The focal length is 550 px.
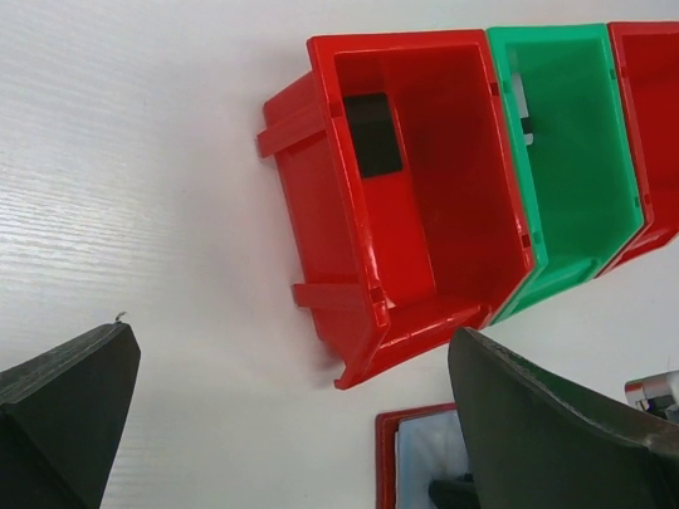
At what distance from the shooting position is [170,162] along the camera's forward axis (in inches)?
11.26

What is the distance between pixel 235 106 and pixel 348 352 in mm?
152

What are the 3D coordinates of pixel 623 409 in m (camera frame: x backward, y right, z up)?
(-0.091, 0.046, -0.025)

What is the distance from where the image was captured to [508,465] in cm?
10.5

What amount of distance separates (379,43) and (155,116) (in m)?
0.120

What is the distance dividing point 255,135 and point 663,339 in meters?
0.455

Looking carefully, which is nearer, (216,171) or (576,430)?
(576,430)

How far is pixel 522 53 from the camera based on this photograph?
356mm

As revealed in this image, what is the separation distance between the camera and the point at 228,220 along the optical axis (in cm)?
30.2

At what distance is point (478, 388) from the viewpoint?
0.124 meters

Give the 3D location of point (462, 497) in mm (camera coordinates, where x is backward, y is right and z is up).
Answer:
(-340, 77, -152)

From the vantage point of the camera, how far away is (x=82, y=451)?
110 millimetres

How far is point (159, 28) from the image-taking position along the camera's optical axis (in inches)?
11.33

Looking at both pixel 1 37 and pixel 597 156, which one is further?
pixel 597 156

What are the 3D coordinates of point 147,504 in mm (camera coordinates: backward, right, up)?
(-267, -98, -127)

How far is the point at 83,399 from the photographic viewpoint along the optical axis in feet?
0.366

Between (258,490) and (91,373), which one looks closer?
(91,373)

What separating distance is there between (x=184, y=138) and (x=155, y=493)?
18.6cm

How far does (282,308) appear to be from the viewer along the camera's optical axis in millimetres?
316

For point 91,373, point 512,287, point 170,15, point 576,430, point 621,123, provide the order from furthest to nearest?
point 621,123, point 512,287, point 170,15, point 91,373, point 576,430

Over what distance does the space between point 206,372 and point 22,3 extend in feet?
0.664

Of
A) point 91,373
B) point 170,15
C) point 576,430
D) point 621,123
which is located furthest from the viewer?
point 621,123

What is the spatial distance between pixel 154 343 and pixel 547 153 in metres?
0.320
